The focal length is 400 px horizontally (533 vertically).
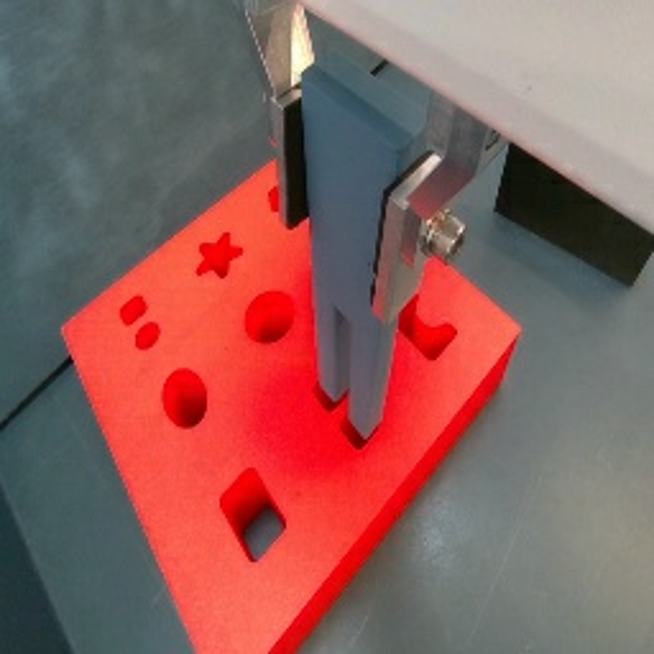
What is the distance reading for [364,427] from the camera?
0.211 metres

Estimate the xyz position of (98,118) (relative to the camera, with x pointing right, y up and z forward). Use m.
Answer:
(-0.195, 0.140, 0.349)

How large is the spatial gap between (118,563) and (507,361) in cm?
27.7

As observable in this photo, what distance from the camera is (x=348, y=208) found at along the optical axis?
0.136m

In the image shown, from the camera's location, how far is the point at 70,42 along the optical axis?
1.114 ft

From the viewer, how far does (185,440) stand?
0.241 meters

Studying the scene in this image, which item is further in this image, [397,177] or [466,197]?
[466,197]

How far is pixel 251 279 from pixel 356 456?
0.128 meters

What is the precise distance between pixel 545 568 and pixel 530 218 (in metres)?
0.222

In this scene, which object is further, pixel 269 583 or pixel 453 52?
pixel 269 583

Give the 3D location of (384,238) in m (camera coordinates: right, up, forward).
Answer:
(0.019, 0.020, 0.116)

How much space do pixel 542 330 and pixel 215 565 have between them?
266mm

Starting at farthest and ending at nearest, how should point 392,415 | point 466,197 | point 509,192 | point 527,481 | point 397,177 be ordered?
point 466,197 → point 509,192 → point 527,481 → point 392,415 → point 397,177

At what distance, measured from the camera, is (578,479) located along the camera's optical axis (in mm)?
256

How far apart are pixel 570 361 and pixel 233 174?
328 mm

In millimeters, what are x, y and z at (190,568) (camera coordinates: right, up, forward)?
(-67, -93, 207)

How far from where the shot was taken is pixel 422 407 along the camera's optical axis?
236 millimetres

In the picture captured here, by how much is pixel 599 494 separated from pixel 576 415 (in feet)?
0.138

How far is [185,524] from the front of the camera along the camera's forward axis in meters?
0.218

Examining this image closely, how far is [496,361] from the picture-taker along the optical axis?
246 mm

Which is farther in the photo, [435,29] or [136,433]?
[136,433]

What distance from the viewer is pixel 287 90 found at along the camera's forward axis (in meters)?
0.131

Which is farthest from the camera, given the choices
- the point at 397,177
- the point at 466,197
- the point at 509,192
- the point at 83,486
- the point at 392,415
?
the point at 466,197
